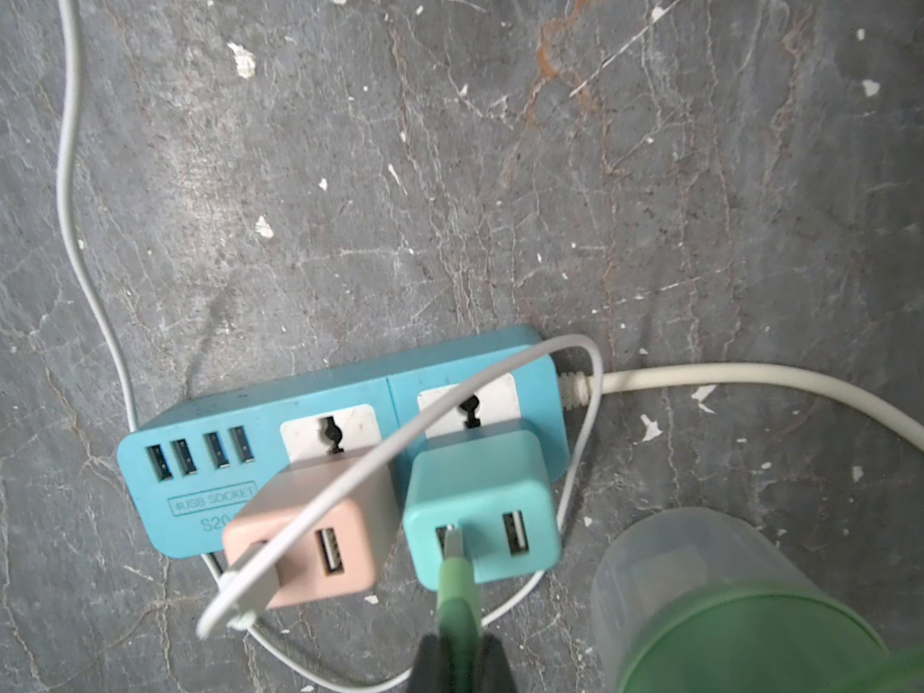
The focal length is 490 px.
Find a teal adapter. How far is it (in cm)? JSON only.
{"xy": [477, 488], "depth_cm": 12.9}
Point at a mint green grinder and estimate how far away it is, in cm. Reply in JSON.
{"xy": [717, 635], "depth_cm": 14.2}
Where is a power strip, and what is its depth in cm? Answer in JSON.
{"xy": [198, 460], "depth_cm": 17.3}
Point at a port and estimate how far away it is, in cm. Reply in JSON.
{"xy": [326, 534], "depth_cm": 13.0}
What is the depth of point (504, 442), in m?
0.15
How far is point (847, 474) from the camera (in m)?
0.20
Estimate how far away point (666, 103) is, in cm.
17.0
